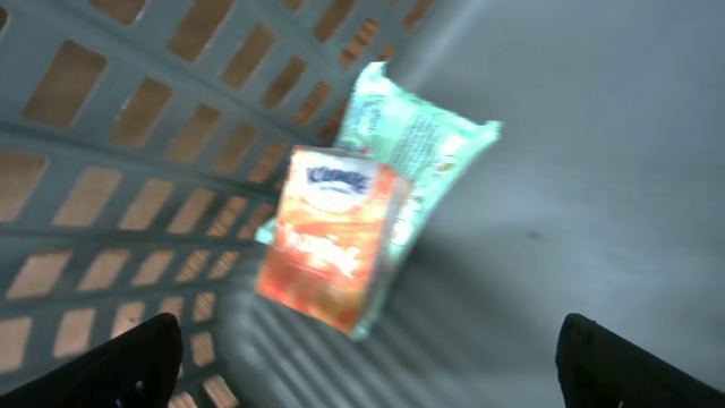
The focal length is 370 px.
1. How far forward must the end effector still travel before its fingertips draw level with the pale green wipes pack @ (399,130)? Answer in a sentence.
The approach-axis offset between the TCP and the pale green wipes pack @ (399,130) is 10.2 centimetres.
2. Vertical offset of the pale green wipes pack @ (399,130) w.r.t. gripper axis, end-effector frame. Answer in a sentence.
In the tool frame, the pale green wipes pack @ (399,130)'s up/down displacement from the approach line is 2.7 centimetres up.
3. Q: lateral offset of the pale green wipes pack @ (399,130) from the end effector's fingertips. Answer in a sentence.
Seen from the wrist camera, the pale green wipes pack @ (399,130) is offset from the fingertips by 1.7 centimetres right.
